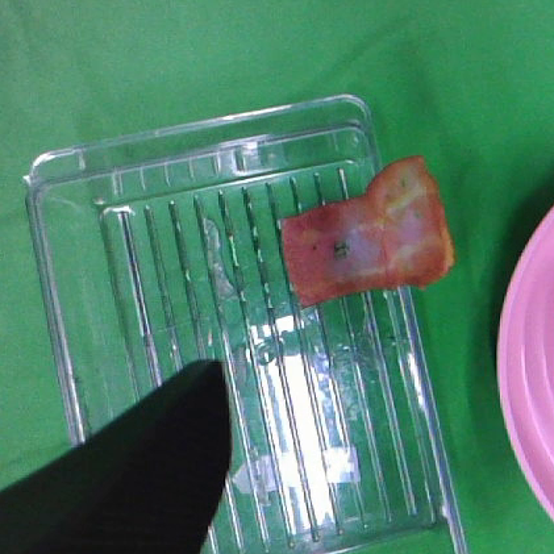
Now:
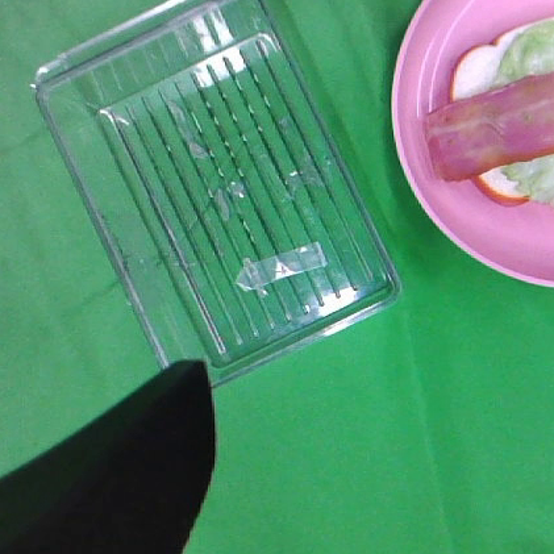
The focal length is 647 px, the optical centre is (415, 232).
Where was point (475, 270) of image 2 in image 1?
[549, 528]
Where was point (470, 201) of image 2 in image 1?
out of view
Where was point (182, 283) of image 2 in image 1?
hidden
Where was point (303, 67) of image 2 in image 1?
hidden
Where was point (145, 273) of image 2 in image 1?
hidden
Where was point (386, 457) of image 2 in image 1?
out of view
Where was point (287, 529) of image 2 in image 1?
out of view
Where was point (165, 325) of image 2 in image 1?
hidden
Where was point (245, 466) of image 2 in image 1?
out of view
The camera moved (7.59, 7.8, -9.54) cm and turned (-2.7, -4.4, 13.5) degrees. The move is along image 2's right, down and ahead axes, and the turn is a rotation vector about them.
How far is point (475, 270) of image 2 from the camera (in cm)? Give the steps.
Same point in image 1: (549, 528)
Lens distortion: small
Corrected for the turn = (549, 528) rotated by (2.7, 4.4, -13.5) degrees = (661, 453)
Shift in x = 661 - 475 = 186 px
Pixels from centre = 661 - 415 = 246 px
Depth = (focal length * move right - pixels from centre * move ahead) / shift = (647 * 7.59 - 246 * (-9.54)) / 186 = (4910.73 - (-2346.84)) / 186 = 7257.57 / 186 = 39.0 cm
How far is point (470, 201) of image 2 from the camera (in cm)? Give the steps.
Same point in image 1: out of view, so can't triangulate
Estimated depth: about 38.6 cm
